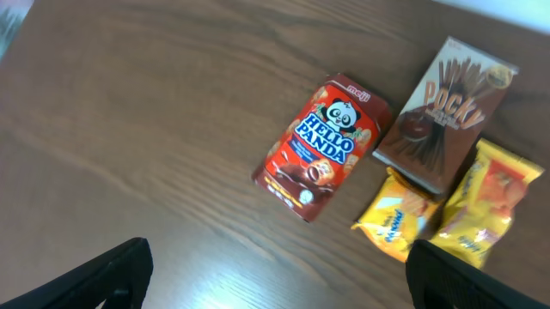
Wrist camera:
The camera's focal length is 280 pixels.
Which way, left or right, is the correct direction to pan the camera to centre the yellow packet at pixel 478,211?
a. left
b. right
b
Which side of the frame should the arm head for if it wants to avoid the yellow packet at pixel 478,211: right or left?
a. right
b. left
b
